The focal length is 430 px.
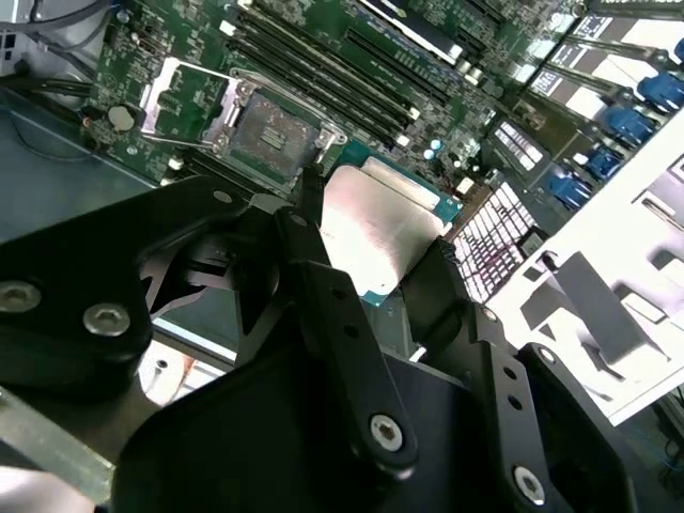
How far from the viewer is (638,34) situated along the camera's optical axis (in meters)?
0.27

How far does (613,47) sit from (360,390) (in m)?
0.27

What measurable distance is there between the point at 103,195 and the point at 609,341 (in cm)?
39.0

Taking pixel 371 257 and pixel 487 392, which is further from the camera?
pixel 371 257

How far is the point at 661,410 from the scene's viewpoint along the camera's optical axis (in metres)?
1.13

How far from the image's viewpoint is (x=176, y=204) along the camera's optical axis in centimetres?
9.4

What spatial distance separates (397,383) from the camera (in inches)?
3.16

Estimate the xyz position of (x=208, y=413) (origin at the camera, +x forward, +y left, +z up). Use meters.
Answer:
(0.060, 0.019, -0.023)

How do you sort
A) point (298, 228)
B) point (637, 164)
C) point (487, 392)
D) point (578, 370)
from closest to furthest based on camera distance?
1. point (487, 392)
2. point (298, 228)
3. point (637, 164)
4. point (578, 370)

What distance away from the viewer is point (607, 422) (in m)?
0.09

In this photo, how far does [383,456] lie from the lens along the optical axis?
0.06m

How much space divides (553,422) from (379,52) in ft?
0.91

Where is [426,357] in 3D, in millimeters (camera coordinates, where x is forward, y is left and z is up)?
(122, -25, -30)

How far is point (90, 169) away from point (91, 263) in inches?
12.65

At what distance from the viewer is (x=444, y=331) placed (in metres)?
0.13

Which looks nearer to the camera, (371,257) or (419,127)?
(371,257)

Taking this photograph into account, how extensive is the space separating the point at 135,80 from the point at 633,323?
41.0 cm

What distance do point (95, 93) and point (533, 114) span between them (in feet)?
1.08

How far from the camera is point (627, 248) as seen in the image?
1.290 ft

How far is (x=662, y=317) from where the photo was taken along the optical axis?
0.42 m

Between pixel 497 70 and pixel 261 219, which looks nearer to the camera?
pixel 261 219

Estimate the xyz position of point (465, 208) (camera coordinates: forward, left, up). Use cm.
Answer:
(34.5, -10.2, 3.7)

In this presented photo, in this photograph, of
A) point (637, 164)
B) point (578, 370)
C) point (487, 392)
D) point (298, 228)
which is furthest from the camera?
point (578, 370)
